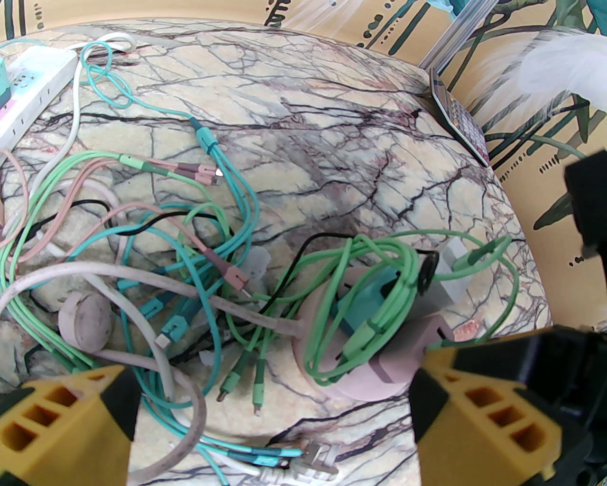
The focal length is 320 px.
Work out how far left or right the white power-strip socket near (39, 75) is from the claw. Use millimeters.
211 millimeters to the left, roughly.
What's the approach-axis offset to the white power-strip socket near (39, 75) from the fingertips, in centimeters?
Still 19.2 centimeters.
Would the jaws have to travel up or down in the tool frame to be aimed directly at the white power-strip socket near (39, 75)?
It's up.
